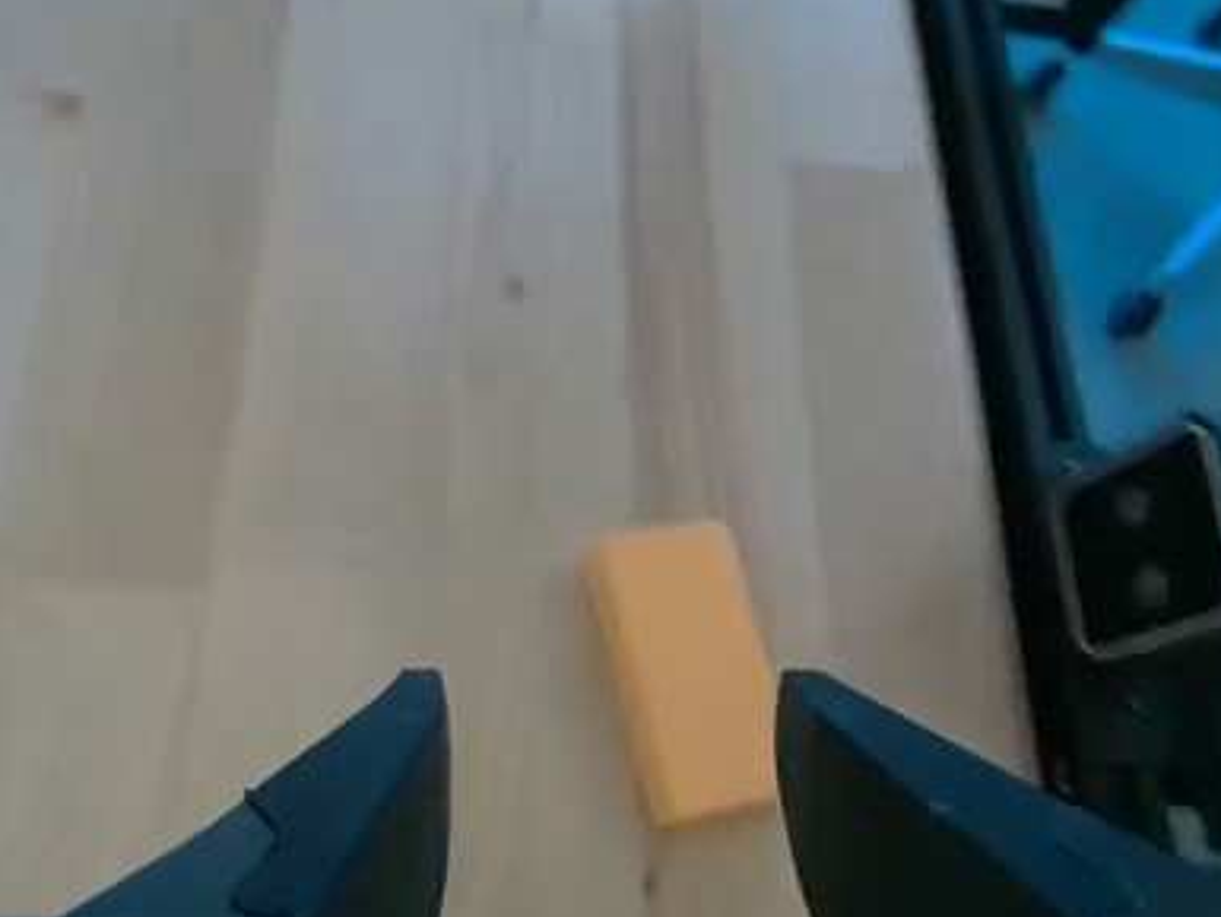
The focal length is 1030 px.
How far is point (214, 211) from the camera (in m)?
0.257
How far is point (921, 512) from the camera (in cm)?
25.8
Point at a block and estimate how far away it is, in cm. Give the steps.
Location: (686, 674)
Endpoints: (654, 529), (729, 818)
Size in pixels = sqrt((729 - 654)^2 + (818 - 529)^2) = 299 px
Physical size: about 6.4 cm
Distance from the camera = focal length * physical size / size in pixels = 1030 * 6.4 / 299 = 22.0 cm
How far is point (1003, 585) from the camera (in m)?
0.254
